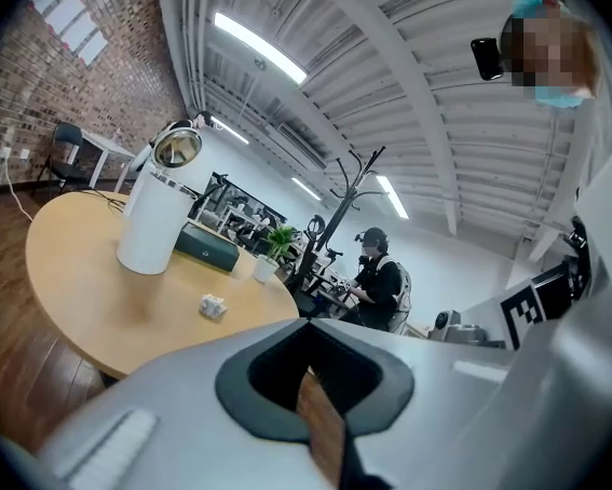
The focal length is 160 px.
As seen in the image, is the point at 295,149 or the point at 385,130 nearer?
the point at 385,130

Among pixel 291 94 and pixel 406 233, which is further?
pixel 406 233

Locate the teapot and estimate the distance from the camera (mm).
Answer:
[154, 221], 270 mm

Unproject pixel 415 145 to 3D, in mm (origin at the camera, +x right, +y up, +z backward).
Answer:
(1551, 1399, -1828)

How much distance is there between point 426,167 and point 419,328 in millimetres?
2728

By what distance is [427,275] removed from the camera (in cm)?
272.8

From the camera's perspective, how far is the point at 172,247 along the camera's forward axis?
34.5 centimetres

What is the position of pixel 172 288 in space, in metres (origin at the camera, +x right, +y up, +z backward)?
(-0.323, -0.109, -0.324)

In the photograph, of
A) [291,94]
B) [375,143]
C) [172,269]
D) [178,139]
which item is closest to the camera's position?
[178,139]

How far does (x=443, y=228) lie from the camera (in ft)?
9.184

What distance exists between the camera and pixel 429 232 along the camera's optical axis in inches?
117.90

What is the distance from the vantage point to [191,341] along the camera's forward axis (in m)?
0.242

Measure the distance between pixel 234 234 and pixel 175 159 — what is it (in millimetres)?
3629

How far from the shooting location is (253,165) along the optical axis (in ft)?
14.735

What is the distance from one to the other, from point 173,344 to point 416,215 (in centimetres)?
424.7

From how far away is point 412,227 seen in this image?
328.8cm

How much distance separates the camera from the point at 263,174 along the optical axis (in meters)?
4.680

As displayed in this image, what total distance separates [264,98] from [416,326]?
5147 mm
